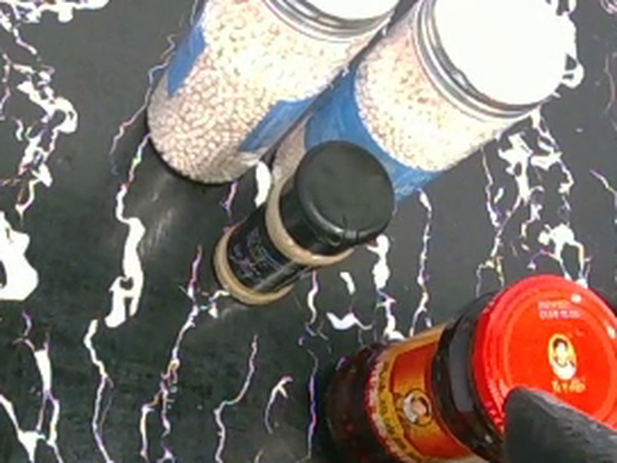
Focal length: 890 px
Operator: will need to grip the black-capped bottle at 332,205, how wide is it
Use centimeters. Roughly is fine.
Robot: Approximately 4 cm.
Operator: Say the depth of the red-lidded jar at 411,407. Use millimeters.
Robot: Approximately 347 mm.
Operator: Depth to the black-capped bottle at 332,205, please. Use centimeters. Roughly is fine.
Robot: Approximately 33 cm.
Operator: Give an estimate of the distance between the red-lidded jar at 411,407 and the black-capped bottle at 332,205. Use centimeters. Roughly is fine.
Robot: Approximately 9 cm.
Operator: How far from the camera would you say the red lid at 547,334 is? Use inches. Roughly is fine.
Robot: Approximately 12 in.
